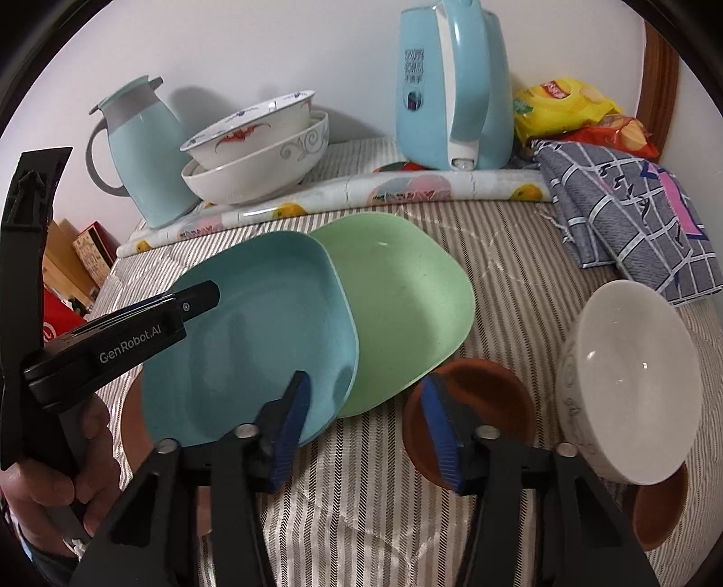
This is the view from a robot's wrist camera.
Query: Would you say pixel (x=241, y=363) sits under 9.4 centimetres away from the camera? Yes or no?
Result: No.
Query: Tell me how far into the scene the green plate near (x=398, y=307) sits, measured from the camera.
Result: 20.1 centimetres.
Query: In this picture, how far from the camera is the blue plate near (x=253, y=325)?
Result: 17.6 centimetres.
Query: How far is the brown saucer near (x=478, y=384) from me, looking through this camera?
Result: 14.2 centimetres.
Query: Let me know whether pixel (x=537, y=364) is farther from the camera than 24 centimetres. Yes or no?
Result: No.
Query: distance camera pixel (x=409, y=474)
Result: 14.0 centimetres.
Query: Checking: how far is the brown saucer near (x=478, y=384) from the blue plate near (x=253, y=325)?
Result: 14.5 centimetres.
